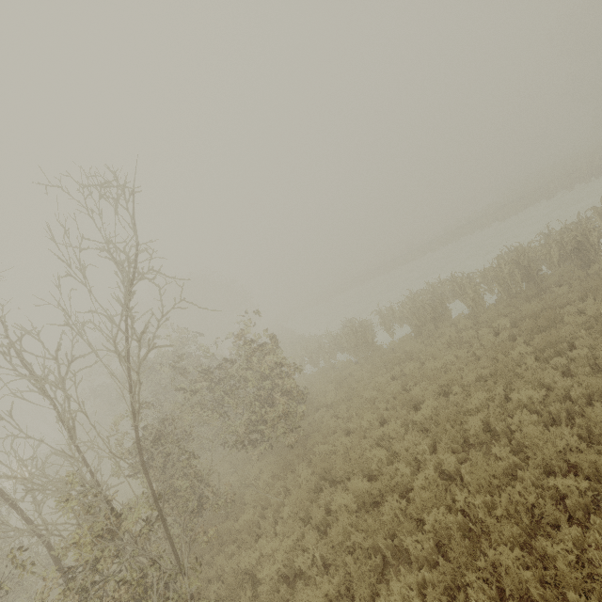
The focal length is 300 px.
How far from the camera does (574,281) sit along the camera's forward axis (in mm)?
10414

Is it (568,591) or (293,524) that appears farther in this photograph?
(293,524)

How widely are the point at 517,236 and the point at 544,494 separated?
84.8ft

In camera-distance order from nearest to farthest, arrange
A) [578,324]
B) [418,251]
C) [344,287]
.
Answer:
1. [578,324]
2. [418,251]
3. [344,287]

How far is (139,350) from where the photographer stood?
5.68 metres

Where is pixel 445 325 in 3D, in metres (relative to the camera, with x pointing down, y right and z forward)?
(1.10, 6.34, 13.23)

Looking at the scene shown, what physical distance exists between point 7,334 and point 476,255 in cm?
3065

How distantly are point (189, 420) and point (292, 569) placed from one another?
5.04 m

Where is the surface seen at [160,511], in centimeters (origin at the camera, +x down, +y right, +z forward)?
(423, -283, 606)

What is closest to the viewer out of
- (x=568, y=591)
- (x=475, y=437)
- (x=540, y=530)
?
(x=568, y=591)

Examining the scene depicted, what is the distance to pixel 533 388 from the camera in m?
7.19

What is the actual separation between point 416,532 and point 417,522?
2.47ft

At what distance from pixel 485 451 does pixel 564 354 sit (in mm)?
3914

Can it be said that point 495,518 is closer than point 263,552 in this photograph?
Yes

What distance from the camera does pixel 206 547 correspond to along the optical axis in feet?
28.5

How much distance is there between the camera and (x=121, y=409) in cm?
2156

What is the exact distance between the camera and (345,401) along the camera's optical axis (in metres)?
12.1

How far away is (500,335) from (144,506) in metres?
11.2

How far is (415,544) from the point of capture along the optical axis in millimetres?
5824

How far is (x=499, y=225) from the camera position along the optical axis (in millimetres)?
33312

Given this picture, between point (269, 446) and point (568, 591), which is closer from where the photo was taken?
point (568, 591)

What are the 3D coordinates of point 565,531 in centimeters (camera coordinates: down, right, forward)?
(343, 394, 448)
